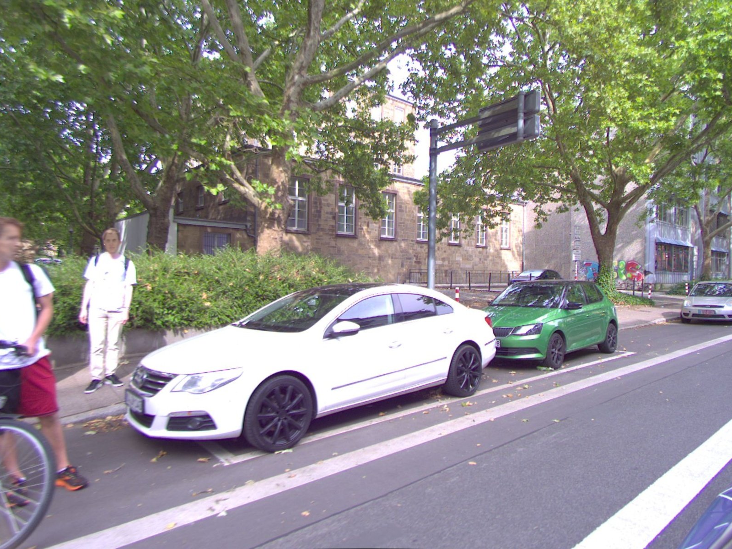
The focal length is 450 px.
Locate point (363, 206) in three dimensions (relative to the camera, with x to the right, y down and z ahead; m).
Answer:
(-0.17, -4.28, 29.62)

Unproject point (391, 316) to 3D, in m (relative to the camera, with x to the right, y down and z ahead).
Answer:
(0.28, 0.45, 5.09)

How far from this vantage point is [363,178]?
2119 centimetres

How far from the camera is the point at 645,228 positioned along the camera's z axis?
34.6 metres

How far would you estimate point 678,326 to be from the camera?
13672 millimetres

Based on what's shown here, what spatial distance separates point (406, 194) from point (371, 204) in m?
8.05

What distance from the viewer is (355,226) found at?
1157 inches

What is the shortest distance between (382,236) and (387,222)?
1212mm

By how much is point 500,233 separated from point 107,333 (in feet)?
122

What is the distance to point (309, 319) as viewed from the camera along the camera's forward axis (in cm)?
466

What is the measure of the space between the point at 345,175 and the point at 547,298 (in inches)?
642

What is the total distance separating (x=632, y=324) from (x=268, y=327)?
13.7m

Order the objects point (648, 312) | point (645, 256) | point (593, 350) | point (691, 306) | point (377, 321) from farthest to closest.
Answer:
point (645, 256) > point (648, 312) > point (691, 306) > point (593, 350) > point (377, 321)

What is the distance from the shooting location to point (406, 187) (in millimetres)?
32150

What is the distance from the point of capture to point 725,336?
1112 cm

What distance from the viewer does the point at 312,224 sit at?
27.1m

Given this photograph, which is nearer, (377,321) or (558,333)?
(377,321)

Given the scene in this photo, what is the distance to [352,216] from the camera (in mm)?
29664

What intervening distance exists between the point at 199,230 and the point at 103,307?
18.2 m

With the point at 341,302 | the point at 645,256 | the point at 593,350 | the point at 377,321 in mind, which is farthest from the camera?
the point at 645,256

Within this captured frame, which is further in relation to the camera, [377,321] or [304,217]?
[304,217]

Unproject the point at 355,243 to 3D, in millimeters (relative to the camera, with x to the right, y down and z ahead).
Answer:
(-692, -1956, 29272)

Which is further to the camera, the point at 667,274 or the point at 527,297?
the point at 667,274
